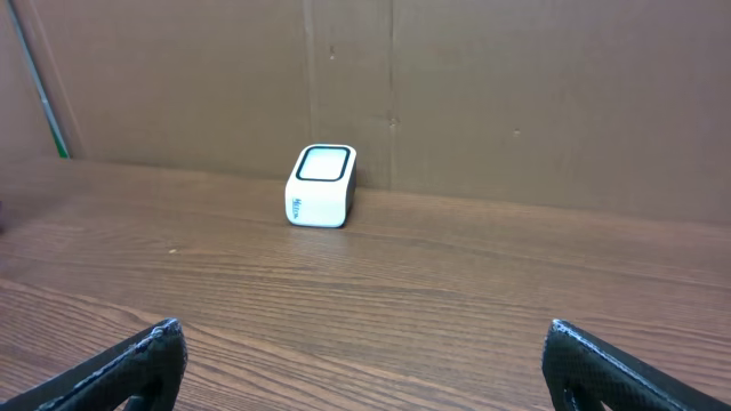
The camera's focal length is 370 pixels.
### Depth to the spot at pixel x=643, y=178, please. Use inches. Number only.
20.5

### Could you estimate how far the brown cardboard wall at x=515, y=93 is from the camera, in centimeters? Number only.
53.0

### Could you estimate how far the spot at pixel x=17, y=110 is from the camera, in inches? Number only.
33.5

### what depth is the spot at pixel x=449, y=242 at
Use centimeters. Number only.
49.1

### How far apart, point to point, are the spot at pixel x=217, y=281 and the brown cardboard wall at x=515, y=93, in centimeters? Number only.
47.2

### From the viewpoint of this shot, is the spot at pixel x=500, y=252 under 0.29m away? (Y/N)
N

